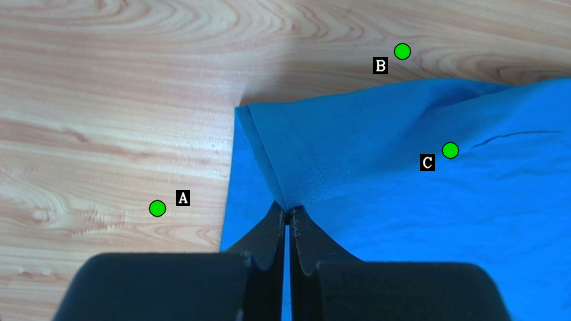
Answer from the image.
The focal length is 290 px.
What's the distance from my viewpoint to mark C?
9.8 in
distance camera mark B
9.5 in
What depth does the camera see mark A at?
11.4 in
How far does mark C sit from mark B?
3.7 in
